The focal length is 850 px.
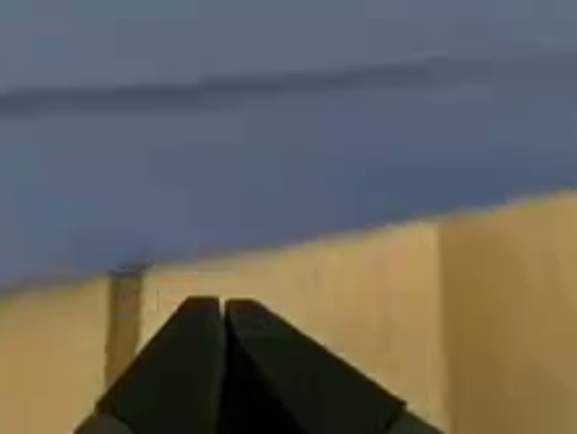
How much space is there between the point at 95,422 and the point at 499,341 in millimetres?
75

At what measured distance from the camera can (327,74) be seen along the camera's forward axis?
13.7 centimetres

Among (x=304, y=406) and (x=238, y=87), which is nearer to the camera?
(x=304, y=406)

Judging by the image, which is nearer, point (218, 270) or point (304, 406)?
point (304, 406)

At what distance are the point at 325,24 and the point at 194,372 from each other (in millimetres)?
75

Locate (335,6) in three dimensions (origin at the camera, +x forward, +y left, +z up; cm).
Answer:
(13.8, -0.7, 3.4)

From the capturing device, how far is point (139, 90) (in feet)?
0.465

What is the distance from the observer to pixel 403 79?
13.5 centimetres

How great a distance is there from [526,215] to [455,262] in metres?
0.012

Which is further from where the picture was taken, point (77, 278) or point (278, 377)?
point (77, 278)

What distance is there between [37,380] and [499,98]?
0.282ft

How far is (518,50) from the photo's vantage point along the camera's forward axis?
13.2 centimetres

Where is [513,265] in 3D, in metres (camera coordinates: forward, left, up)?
(0.129, -0.032, -0.007)

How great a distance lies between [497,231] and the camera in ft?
0.428

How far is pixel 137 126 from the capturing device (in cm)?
14.1

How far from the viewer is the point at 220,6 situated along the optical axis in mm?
141

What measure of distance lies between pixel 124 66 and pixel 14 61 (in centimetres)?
2.1

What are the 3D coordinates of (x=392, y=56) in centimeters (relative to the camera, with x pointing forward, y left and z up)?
(13.5, -1.6, 2.5)

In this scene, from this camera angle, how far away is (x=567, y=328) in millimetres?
127

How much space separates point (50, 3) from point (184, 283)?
55 millimetres

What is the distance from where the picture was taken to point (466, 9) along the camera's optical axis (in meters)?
0.134
